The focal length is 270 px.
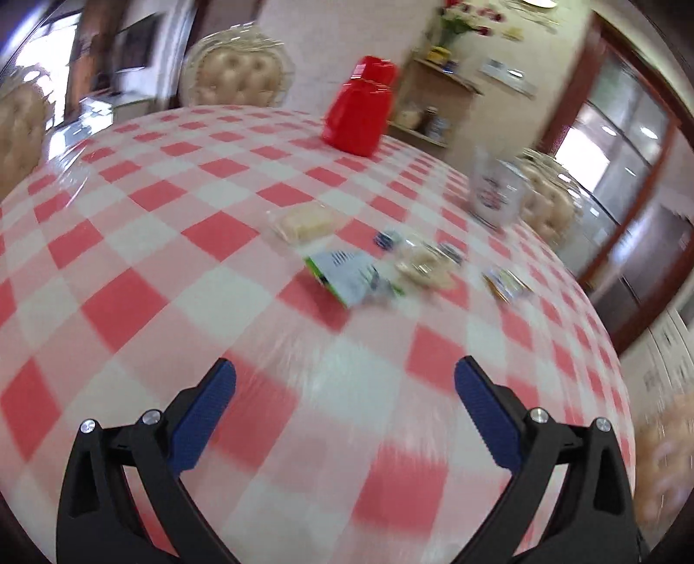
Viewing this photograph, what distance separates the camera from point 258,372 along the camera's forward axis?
153mm

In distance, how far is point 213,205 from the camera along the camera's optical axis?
253 mm

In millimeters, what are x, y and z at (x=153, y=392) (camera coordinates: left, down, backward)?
(111, 61, -115)

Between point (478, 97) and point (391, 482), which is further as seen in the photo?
point (478, 97)

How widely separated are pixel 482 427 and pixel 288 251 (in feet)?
0.688

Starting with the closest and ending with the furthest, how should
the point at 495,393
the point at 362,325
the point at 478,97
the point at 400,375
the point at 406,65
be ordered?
the point at 495,393, the point at 400,375, the point at 362,325, the point at 406,65, the point at 478,97

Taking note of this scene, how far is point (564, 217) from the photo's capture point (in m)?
0.952

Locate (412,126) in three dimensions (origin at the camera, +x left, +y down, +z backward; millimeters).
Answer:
(-326, -783, -1123)

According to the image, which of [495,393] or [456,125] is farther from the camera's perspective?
[456,125]

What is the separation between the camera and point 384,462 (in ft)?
0.445

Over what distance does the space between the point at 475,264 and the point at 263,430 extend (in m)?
0.352

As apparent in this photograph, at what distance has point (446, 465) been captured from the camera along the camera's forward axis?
0.469 feet

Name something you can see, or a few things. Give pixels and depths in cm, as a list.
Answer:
- shelf (437,87): 103.9 cm
- red jug (357,115): 48.1 cm
- small yellow packet (505,282): 31.2 cm
- green-and-white packet (351,278): 20.6 cm
- round pastry (422,265): 26.7 cm
- red-and-white checked table (143,304): 14.9 cm

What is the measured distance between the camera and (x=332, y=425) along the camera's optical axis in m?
0.145

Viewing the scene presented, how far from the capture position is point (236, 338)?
0.163 metres

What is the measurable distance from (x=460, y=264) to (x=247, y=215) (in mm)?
269

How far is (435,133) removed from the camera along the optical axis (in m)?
1.142

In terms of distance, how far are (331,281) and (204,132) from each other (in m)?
0.450
